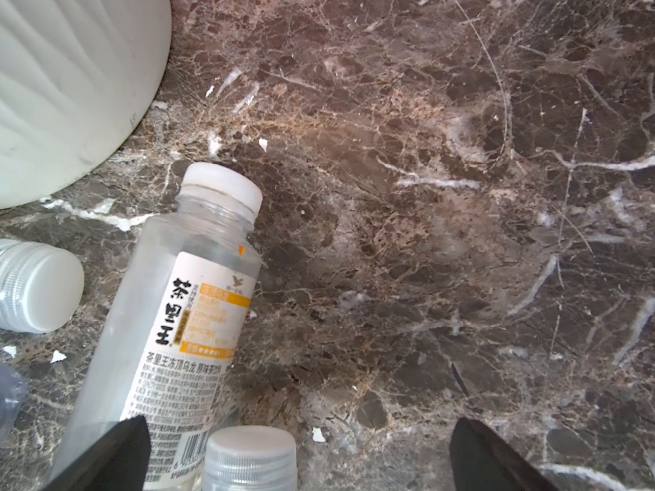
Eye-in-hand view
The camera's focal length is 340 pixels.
Prompt: Compute the depth of the white-yellow bottle at (186, 330) in camera coordinates. [cm]
Response: 12.9

Prompt: How distant is the white-yellow bottle at (186, 330) from the point at (115, 439) in cm?
Response: 5.4

Prompt: How distant is the point at (529, 349) from the point at (146, 295) in cm?
Response: 19.2

